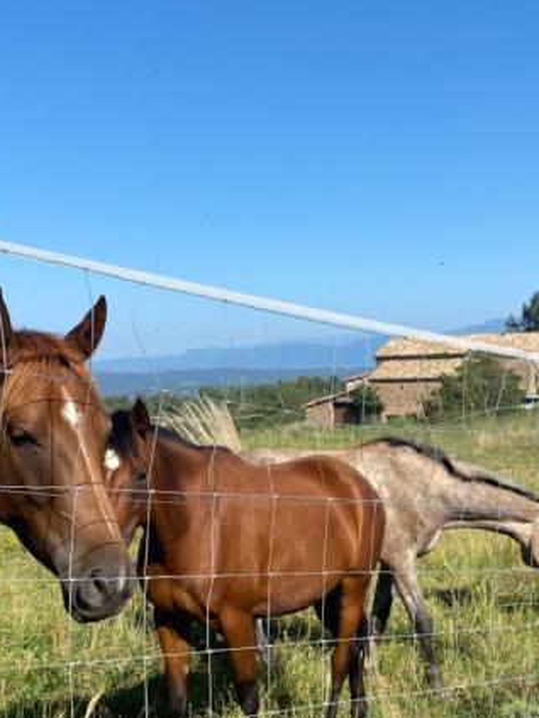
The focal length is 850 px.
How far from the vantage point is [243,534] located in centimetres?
460

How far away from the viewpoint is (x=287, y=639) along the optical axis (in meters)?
7.03

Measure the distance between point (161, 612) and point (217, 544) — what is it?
49cm

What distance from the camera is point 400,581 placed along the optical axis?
21.0 ft

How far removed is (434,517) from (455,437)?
4.98 ft

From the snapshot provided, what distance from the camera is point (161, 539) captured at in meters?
4.46

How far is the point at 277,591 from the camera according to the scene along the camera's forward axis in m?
4.71

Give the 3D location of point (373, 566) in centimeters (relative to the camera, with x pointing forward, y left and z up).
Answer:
(529, -67, -133)

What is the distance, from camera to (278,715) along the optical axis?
498 cm

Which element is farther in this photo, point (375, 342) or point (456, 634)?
point (456, 634)

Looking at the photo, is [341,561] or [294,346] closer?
[294,346]

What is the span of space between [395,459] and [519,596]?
1.88m

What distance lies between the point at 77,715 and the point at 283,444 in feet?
14.7

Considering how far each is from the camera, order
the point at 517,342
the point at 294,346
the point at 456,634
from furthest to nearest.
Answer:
the point at 517,342 → the point at 456,634 → the point at 294,346

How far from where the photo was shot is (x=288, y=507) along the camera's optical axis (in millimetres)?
4849

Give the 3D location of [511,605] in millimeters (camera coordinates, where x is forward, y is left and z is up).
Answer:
(7258, -2144, -2187)

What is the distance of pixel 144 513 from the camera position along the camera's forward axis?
4395 mm

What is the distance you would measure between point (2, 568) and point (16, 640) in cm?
255

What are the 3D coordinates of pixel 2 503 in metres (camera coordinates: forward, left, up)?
(2.65, 0.84, -0.46)

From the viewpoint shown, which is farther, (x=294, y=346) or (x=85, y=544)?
(x=294, y=346)

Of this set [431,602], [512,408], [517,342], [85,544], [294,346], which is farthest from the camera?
[517,342]

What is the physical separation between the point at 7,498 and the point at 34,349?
1.55 feet

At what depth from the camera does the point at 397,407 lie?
8.03 metres
